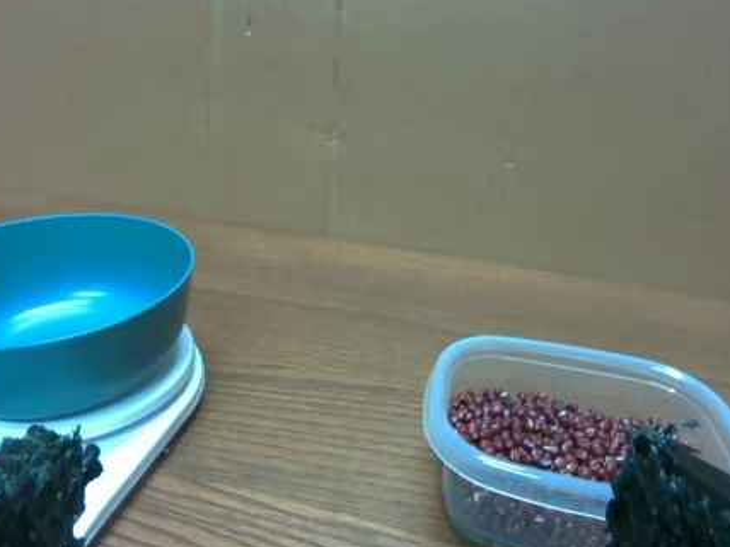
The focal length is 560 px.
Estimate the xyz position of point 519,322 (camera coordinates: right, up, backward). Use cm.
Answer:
(14.0, -4.5, -50.6)

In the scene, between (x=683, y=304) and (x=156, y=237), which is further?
(x=683, y=304)

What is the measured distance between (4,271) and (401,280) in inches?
13.60

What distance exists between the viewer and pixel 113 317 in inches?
15.41

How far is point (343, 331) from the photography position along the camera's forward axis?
1.556ft

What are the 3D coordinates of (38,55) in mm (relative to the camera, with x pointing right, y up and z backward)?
(-386, 258, -635)

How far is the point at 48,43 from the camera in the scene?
0.626 meters

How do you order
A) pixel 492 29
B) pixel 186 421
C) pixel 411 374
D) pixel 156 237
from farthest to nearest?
pixel 492 29
pixel 411 374
pixel 156 237
pixel 186 421

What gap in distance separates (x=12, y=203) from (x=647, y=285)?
762 mm

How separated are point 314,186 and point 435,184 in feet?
0.452

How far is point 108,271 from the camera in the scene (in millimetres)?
403

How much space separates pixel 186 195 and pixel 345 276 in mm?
246

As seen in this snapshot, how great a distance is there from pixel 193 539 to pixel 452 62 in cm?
46.6

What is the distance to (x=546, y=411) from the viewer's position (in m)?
0.330

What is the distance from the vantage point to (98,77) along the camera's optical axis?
0.630m

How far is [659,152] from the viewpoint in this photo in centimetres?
53.6

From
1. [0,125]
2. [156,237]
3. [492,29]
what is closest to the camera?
[156,237]

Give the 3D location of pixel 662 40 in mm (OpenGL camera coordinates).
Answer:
(269, 212, -496)

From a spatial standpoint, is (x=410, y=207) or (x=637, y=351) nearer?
(x=637, y=351)

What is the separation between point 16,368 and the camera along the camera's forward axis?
0.861ft

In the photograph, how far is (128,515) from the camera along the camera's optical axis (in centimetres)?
29.7

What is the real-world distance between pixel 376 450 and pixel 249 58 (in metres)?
0.434

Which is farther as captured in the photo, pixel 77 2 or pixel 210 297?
pixel 77 2
